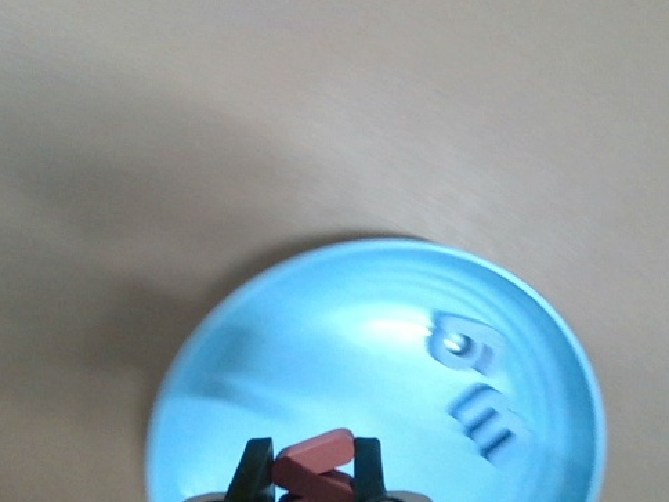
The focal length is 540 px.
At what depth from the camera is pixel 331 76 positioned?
0.228 metres

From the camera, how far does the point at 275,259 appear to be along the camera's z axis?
9.26 inches

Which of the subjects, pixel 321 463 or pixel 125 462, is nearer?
pixel 321 463

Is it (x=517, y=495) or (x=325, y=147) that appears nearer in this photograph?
(x=325, y=147)

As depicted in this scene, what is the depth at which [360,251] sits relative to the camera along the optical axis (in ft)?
0.693

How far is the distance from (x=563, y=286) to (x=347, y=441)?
14.8cm

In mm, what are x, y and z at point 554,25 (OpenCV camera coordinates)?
(97, -99, 234)

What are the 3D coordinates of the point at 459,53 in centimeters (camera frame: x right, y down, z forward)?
(5.4, -8.5, 23.2)

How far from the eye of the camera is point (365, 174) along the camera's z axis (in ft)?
0.770

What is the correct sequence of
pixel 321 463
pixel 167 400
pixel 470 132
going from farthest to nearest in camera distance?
pixel 470 132
pixel 167 400
pixel 321 463

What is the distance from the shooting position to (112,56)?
22.0cm

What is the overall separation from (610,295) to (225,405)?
0.615ft

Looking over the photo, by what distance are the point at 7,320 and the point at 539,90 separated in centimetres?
25.1

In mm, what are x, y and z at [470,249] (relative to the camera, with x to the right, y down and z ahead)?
(62, -1, 243)

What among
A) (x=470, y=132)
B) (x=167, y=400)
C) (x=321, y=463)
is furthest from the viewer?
(x=470, y=132)

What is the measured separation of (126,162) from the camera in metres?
0.225

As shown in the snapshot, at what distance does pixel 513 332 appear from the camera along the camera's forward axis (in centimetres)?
24.2

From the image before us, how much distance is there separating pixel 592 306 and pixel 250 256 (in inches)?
6.42

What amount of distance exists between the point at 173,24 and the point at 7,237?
111mm

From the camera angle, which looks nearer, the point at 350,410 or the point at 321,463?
the point at 321,463

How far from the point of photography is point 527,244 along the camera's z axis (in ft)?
0.806

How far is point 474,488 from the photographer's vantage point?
0.252 meters

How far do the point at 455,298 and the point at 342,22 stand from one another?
0.418 feet
